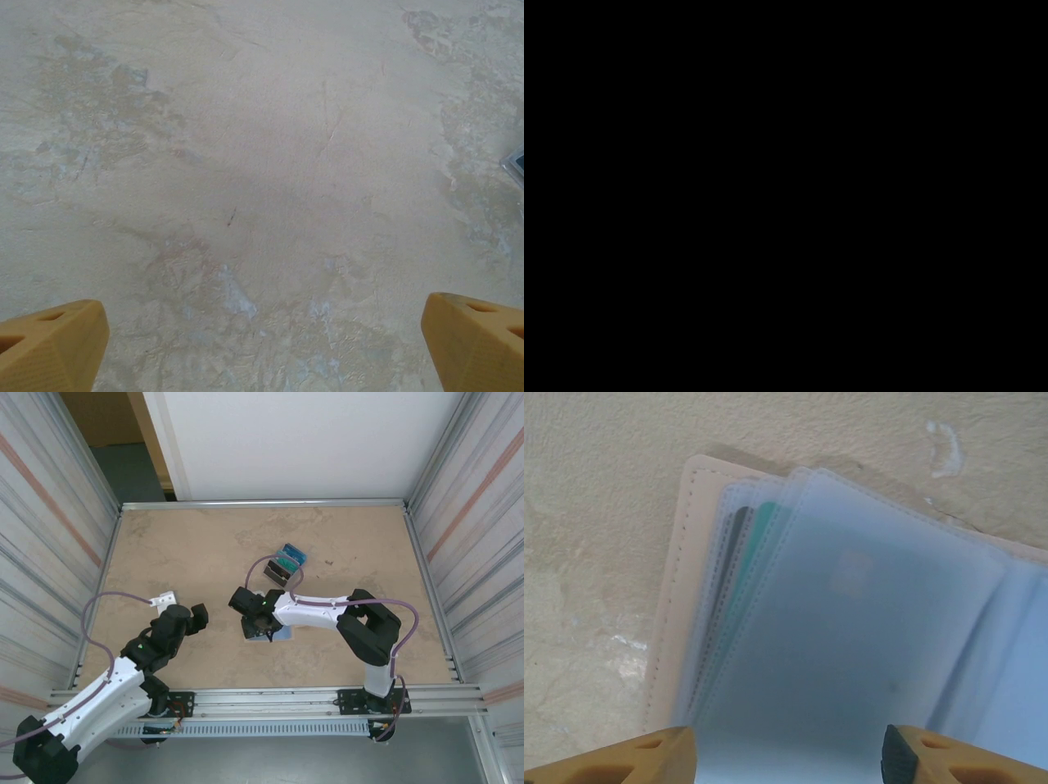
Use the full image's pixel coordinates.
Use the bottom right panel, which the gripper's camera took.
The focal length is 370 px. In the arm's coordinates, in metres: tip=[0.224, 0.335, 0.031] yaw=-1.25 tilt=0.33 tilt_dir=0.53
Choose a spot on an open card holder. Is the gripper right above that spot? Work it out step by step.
Open card holder: at (669, 596)
Going straight down, the gripper lands at: (795, 720)
Offset right in the picture ≈ -0.038 m
Offset up in the picture ≈ 0.036 m
Picture right, in the arm's axes = (cos(yaw), sin(yaw)) = (cos(-1.25), sin(-1.25)) = (0.315, -0.949)
Picture up, in the arm's axes = (-sin(yaw), cos(yaw)) = (0.949, 0.315)
Move = offset right × picture right + offset up × picture up = -0.038 × (0.315, -0.949) + 0.036 × (0.949, 0.315) = (0.022, 0.047) m
New position = tip + move = (0.224, 0.335) + (0.022, 0.047) = (0.246, 0.382) m
Distance to move = √(0.022² + 0.047²) = 0.052 m
Lined up (within 0.02 m)? 0.052 ≥ 0.02, so no
